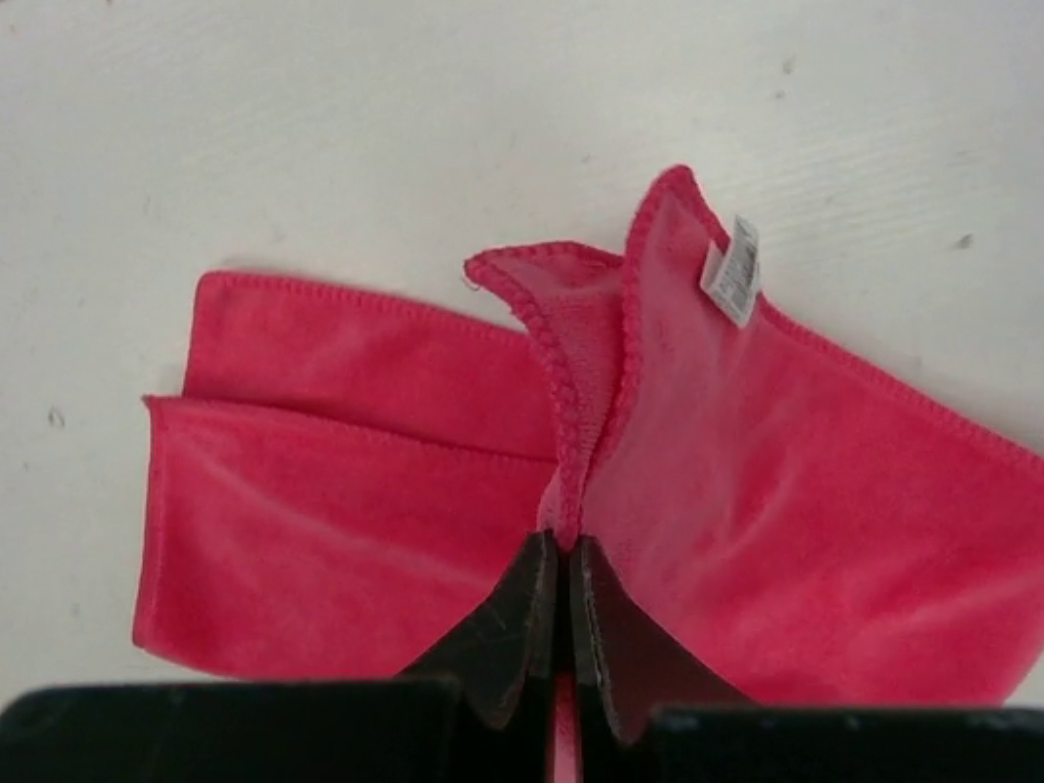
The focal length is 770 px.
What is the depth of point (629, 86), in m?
0.256
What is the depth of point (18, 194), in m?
0.283
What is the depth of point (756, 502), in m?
0.269
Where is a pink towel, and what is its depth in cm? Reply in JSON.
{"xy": [832, 535], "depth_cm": 27.3}
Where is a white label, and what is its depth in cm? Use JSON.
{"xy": [732, 274], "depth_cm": 24.5}
